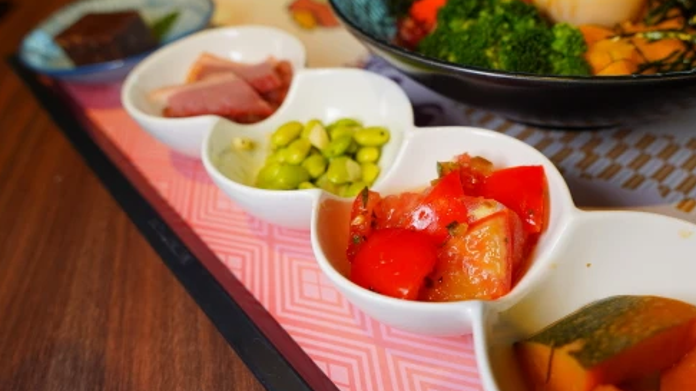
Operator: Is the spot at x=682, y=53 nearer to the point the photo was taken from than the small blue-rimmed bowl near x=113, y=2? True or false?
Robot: true
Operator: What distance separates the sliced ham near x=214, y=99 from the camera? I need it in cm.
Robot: 23.8 cm
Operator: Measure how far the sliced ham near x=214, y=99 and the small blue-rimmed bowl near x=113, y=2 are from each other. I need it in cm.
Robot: 14.8 cm
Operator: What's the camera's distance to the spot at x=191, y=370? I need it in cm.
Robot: 18.5 cm
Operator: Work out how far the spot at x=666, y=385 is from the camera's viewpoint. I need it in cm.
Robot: 14.4 cm
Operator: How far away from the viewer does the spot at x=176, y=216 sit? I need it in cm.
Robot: 22.7 cm
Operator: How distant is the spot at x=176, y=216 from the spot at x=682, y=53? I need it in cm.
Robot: 17.9 cm
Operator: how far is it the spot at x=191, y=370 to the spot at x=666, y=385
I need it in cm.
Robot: 12.8 cm
